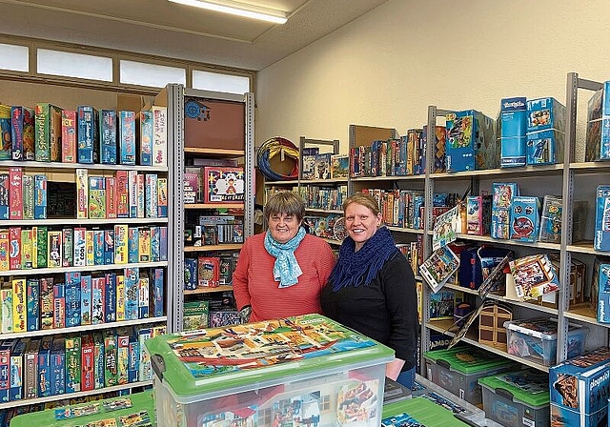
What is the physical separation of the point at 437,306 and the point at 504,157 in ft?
3.96

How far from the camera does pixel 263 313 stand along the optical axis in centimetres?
228

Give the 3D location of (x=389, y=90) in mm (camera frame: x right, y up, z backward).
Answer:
(767, 1123, -4285)

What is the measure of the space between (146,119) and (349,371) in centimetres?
215

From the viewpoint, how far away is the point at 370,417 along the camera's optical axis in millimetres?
1104

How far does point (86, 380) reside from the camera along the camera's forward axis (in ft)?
8.71

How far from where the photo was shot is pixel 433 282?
123 inches

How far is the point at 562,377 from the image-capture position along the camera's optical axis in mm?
2238

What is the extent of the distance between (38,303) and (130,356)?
584 mm

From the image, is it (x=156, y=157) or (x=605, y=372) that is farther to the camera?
(x=156, y=157)

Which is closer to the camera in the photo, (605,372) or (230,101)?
(605,372)

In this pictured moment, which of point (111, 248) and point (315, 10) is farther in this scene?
point (315, 10)

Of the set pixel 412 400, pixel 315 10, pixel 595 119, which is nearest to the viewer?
pixel 412 400

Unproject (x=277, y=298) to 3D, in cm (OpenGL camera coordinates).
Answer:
(-13, -41, -224)

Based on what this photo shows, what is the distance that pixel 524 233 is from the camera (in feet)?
8.21

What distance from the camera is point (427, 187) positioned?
126 inches

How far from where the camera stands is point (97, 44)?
5.84m

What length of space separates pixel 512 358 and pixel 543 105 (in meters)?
1.37

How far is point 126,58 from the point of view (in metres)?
6.15

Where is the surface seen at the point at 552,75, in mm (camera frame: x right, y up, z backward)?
(1507, 839, -2871)

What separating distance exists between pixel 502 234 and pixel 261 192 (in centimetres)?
361

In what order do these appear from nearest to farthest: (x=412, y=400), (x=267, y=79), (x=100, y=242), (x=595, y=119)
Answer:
(x=412, y=400) < (x=595, y=119) < (x=100, y=242) < (x=267, y=79)

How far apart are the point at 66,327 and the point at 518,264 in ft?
8.23
